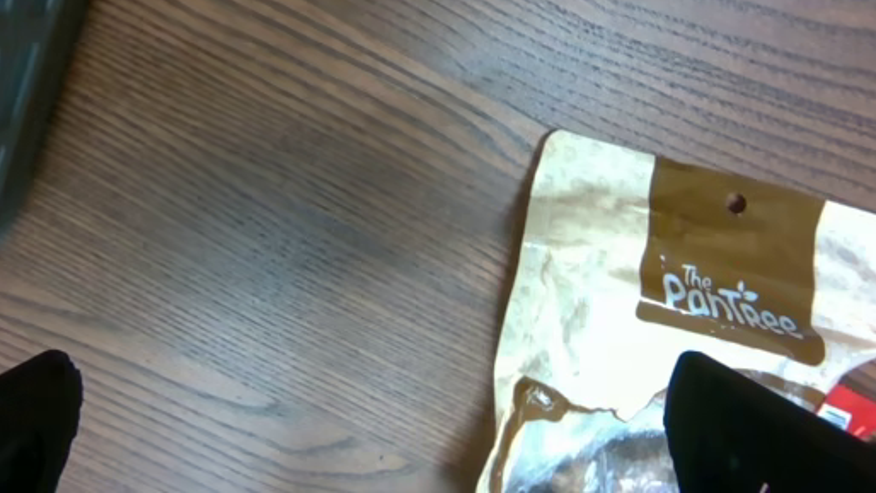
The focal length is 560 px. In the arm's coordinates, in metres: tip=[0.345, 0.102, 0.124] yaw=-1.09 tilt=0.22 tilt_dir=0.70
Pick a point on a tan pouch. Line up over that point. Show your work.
Tan pouch: at (685, 256)
Going straight down, the gripper lands at: (378, 193)
Error right in the picture ≈ 0.116 m
Error up in the picture ≈ -0.017 m
Picture right, in the arm's axes = (cos(yaw), sin(yaw)) = (cos(-1.09), sin(-1.09)) = (0.462, -0.887)
Picture up, in the arm's axes = (-sin(yaw), cos(yaw)) = (0.887, 0.462)
Move = error right × picture right + error up × picture up = 0.116 × (0.462, -0.887) + (-0.017) × (0.887, 0.462) = (0.039, -0.111) m
New position = tip + move = (0.345, 0.102) + (0.039, -0.111) = (0.384, -0.009) m
Distance to move = √(0.039² + (-0.111)²) = 0.118 m
Lined up to begin with (within 0.02 m)? 0.118 ≥ 0.02, so no
